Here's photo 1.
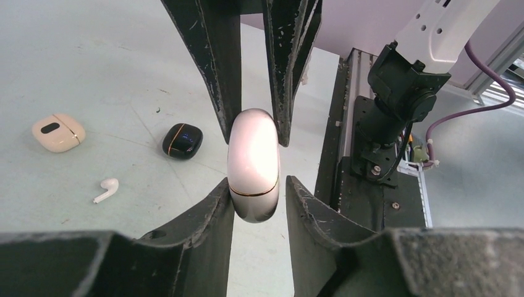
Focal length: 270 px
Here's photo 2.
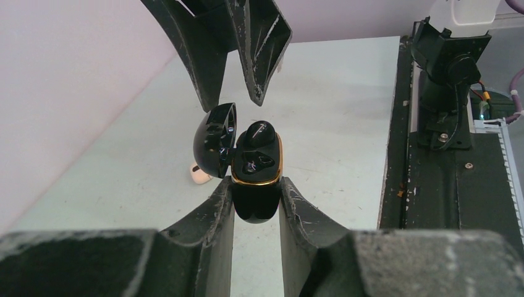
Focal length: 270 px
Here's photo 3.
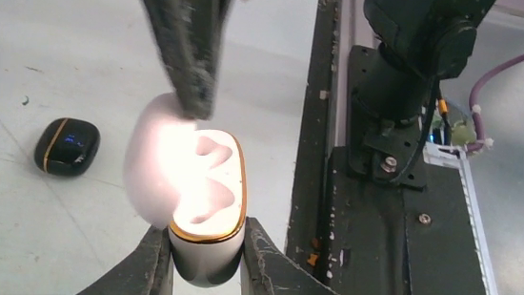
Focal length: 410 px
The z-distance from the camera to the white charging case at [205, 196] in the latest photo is 11.4 cm.
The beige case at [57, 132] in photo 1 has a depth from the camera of 30.7 cm.
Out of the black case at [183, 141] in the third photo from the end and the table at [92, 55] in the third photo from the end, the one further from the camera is the table.
